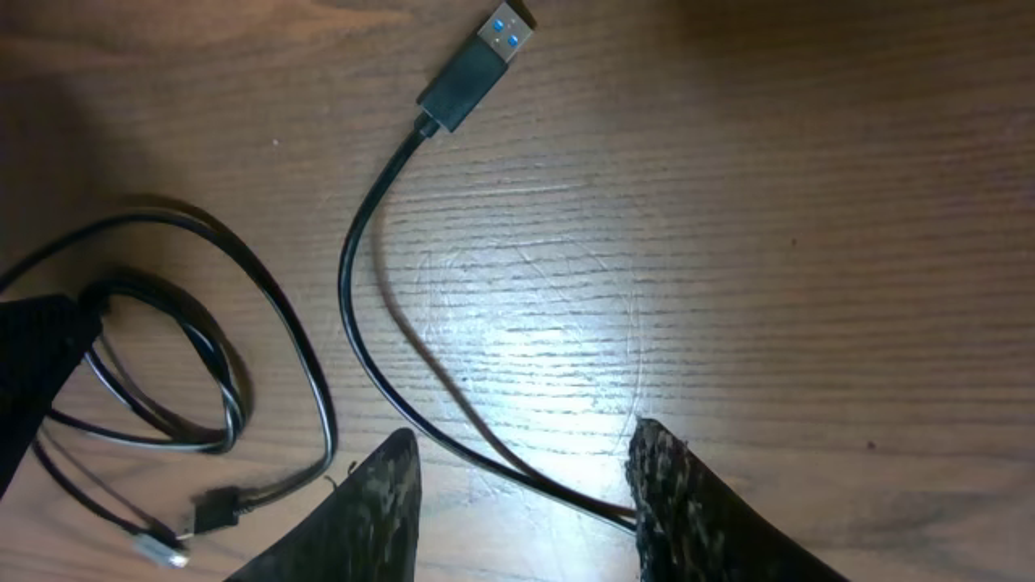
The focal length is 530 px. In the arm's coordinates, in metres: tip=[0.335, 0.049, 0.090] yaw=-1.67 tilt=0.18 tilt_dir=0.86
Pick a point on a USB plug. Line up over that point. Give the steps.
USB plug: at (476, 67)
Spot straight below the gripper: (556, 296)
Offset right in the picture ≈ -0.026 m
Offset up in the picture ≈ 0.077 m
Picture right, in the arm's axes = (cos(yaw), sin(yaw)) = (cos(-1.67), sin(-1.67)) = (-0.099, -0.995)
Picture up, in the arm's axes = (-sin(yaw), cos(yaw)) = (0.995, -0.099)
Move = offset right * picture right + offset up * picture up = -0.026 * (-0.099, -0.995) + 0.077 * (0.995, -0.099) = (0.079, 0.018) m
New position = tip + move = (0.335, 0.049) + (0.079, 0.018) = (0.414, 0.067) m
Distance to move = sqrt(0.079^2 + 0.018^2) = 0.081 m
Lined up to begin with (within 0.02 m)? 0.081 >= 0.02, so no
